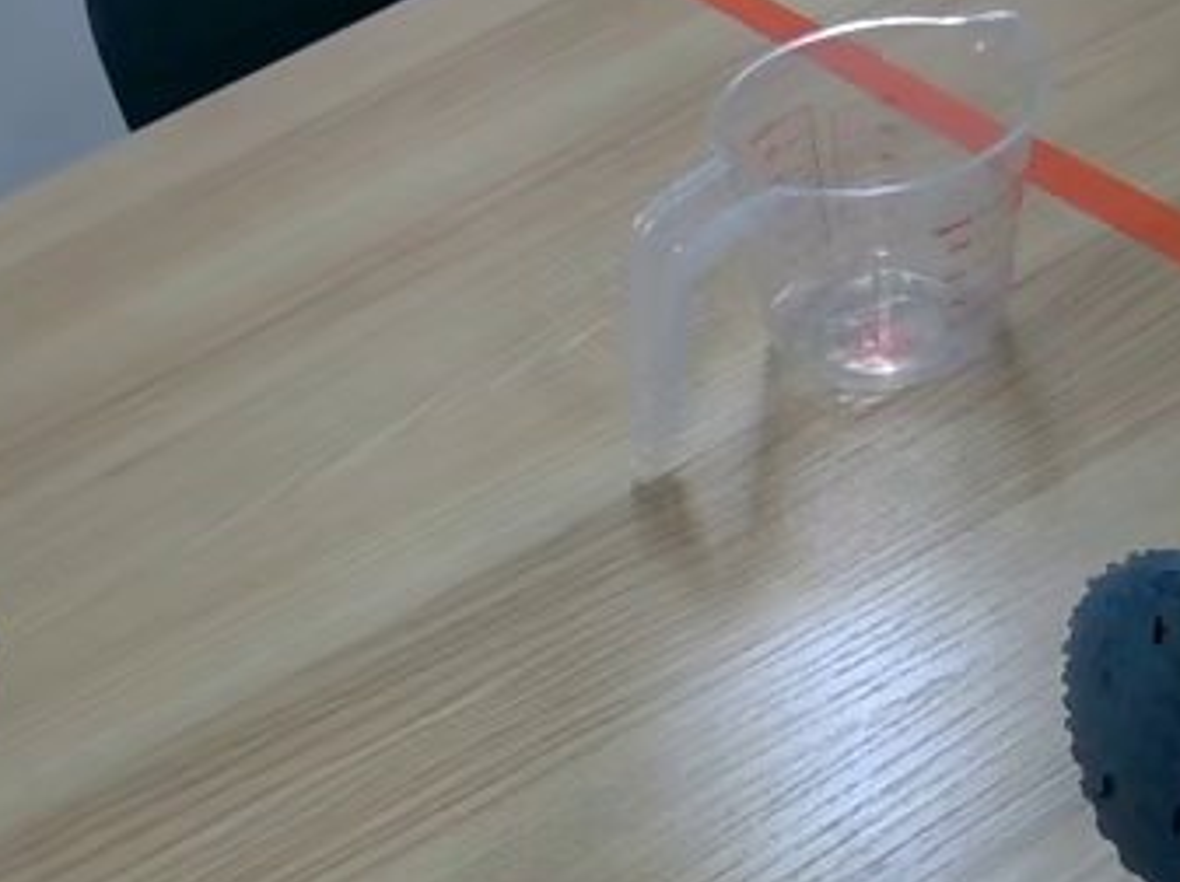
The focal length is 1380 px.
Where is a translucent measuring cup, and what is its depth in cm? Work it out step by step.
Position in the image: (922, 190)
Edge pixels: (630, 288), (1028, 154)
Apparent size = √((1028 − 630)² + (288 − 154)²) = 420 px
Actual size ≈ 11.2 cm
Distance = focal length × actual size ÷ apparent size = 1380 × 11.2 ÷ 420 = 36.8 cm
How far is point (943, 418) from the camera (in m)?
0.414
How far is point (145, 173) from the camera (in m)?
0.672
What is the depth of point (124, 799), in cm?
40.5
